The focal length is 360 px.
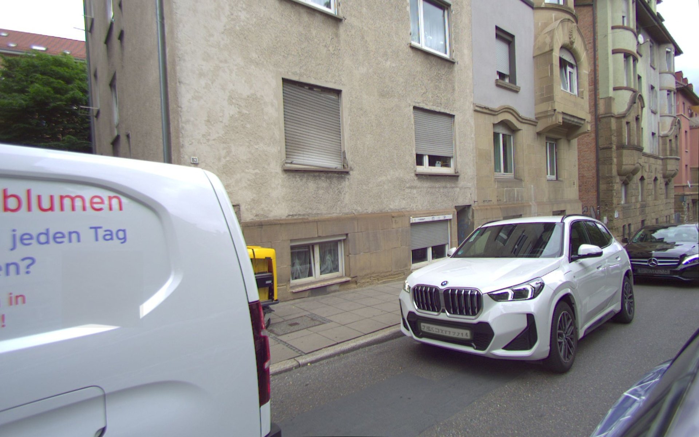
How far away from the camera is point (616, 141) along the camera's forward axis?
1975cm

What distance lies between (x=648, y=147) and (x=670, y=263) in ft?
71.8

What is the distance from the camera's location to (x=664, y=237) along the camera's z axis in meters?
10.2

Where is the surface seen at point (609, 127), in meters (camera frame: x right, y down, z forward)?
(14.58, -4.58, 19.86)

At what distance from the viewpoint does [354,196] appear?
8.00m

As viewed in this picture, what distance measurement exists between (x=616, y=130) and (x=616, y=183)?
2.78 meters

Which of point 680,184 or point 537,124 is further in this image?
point 680,184

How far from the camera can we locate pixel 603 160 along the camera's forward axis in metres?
20.2

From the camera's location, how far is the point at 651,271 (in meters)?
8.51

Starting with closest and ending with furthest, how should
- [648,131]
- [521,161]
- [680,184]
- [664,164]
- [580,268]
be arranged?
1. [580,268]
2. [521,161]
3. [648,131]
4. [664,164]
5. [680,184]

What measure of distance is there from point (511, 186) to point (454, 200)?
11.1 feet

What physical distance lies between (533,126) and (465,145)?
4.72 metres

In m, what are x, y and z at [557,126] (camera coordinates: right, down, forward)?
(8.82, -3.49, 15.01)

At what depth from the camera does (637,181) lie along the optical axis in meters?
22.4

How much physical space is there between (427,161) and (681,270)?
6151mm

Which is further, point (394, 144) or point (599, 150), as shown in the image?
point (599, 150)

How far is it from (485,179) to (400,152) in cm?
398

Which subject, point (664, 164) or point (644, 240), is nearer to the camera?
point (644, 240)

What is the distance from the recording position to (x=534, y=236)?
6678mm

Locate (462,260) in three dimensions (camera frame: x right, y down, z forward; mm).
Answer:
(1480, 560, 4539)

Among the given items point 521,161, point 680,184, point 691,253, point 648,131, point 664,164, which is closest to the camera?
point 691,253

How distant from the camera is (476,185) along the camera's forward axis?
11128 millimetres

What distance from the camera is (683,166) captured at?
29.1m
